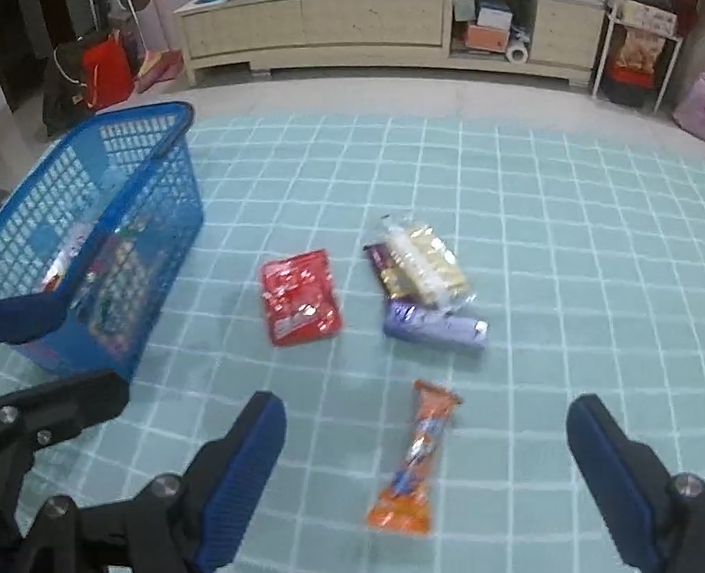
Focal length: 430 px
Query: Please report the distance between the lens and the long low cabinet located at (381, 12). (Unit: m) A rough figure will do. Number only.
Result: 1.28
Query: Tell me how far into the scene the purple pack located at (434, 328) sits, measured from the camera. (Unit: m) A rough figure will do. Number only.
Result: 0.32
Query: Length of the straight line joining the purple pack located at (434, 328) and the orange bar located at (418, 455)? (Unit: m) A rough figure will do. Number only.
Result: 0.10
